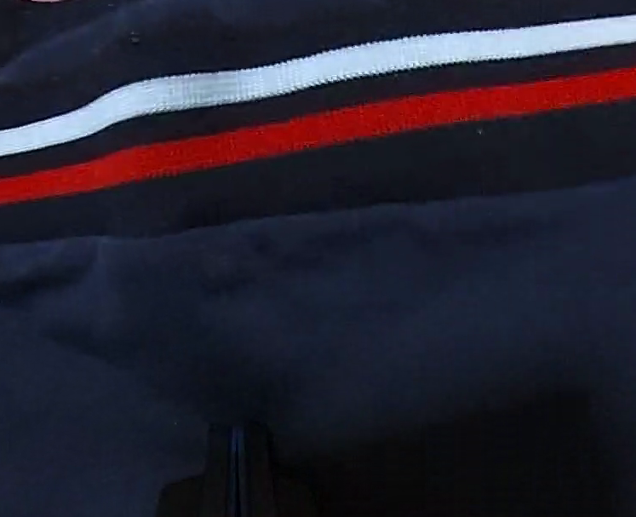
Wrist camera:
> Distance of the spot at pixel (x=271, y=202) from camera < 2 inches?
no
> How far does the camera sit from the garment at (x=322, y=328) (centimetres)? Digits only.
11.1
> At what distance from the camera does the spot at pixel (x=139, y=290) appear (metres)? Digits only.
0.113
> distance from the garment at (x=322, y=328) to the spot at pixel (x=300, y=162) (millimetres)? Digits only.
36
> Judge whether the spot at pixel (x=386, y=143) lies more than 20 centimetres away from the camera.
no
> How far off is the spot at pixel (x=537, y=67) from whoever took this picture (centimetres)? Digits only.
10.6
